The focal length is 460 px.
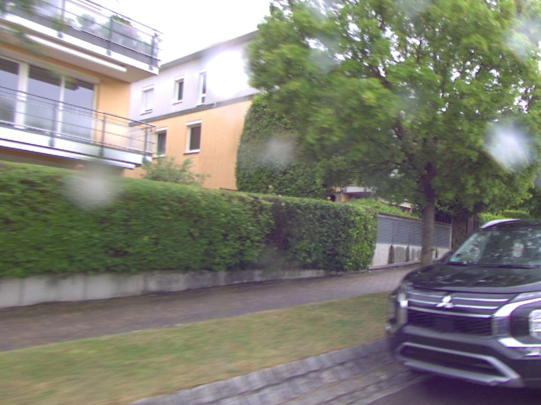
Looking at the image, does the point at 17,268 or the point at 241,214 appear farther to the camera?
the point at 241,214

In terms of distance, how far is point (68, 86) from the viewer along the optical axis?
440cm

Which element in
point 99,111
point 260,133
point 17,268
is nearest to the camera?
point 17,268

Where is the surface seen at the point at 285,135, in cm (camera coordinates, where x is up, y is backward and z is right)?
(108, -787, 27)

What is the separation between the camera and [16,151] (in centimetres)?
1421

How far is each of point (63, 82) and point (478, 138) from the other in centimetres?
490

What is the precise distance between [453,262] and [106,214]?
601 cm

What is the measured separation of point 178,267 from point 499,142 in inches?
258

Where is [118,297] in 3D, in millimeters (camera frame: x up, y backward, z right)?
(-1790, -9359, -2914)

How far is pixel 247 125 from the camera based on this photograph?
17597mm

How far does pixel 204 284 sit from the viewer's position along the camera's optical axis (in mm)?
10614

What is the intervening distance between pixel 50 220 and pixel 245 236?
4.04 m

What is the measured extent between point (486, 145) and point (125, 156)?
11.1 m

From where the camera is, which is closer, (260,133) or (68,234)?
(68,234)

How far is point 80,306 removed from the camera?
8.47 m

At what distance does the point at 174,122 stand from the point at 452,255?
19.6 metres

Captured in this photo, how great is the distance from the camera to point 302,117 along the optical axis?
21.5 feet

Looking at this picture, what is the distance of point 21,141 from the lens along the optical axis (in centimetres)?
1278

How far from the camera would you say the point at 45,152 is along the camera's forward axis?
13.1 meters

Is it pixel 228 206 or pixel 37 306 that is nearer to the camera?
pixel 37 306

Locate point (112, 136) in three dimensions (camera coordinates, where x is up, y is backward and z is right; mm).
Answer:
(2069, -16132, -5127)

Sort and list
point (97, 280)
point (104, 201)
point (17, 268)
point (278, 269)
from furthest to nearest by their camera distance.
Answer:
1. point (278, 269)
2. point (97, 280)
3. point (104, 201)
4. point (17, 268)

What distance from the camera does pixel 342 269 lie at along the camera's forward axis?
13.4 meters
